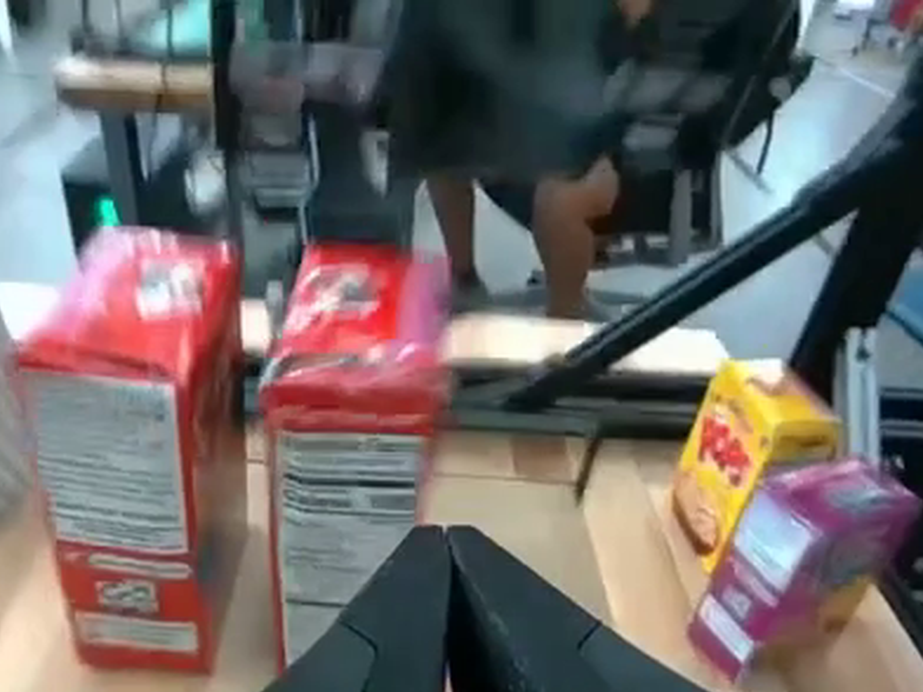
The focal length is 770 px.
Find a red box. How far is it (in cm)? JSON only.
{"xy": [133, 351], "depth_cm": 18.1}
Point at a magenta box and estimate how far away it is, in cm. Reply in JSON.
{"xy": [829, 516], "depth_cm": 37.1}
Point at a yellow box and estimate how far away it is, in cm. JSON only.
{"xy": [766, 431], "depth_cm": 43.9}
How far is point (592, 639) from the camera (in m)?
0.071
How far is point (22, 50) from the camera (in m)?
4.974
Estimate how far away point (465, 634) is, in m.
0.086
